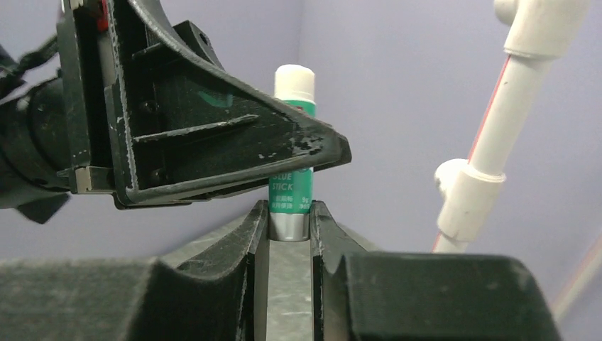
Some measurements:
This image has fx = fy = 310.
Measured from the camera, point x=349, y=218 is 91.5 centimetres away.
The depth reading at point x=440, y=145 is 66.9 centimetres.
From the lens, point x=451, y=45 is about 59.4 centimetres away.
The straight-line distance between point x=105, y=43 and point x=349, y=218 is 83.6 centimetres.
